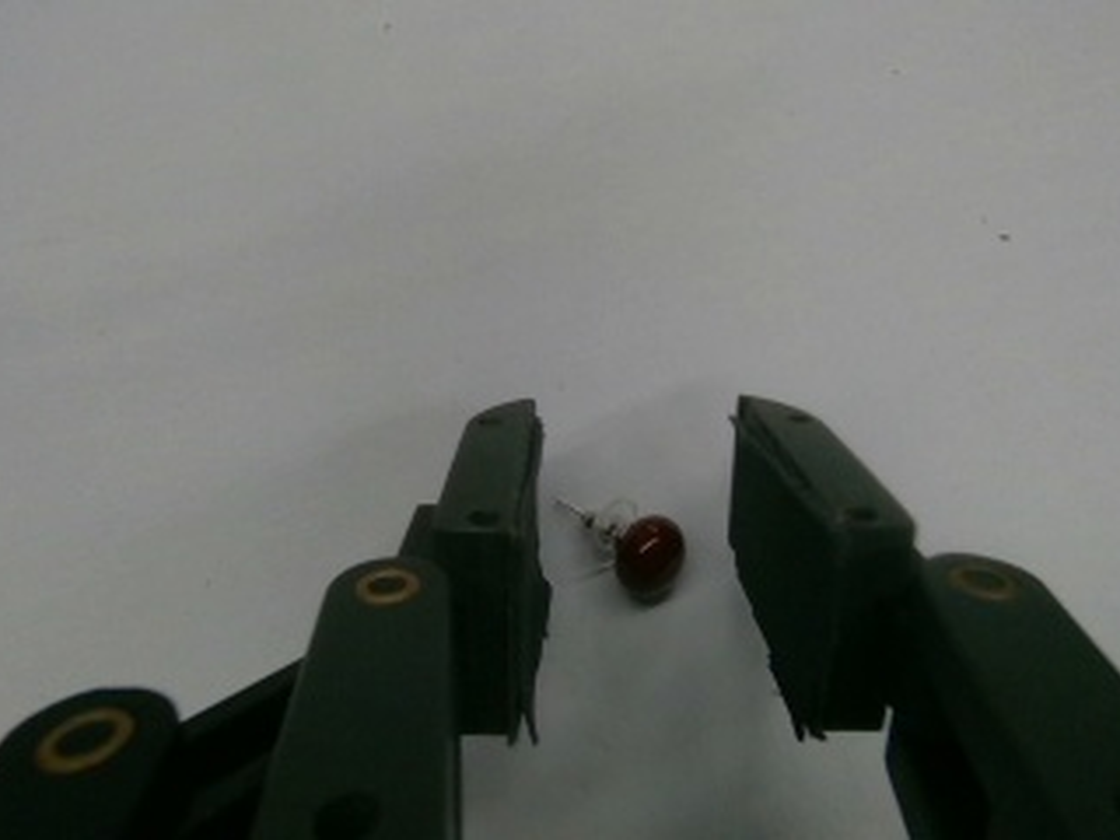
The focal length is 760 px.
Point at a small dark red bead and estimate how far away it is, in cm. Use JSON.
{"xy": [652, 544], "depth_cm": 10.9}
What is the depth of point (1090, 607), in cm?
11.2
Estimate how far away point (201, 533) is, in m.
0.115
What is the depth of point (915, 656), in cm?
6.7
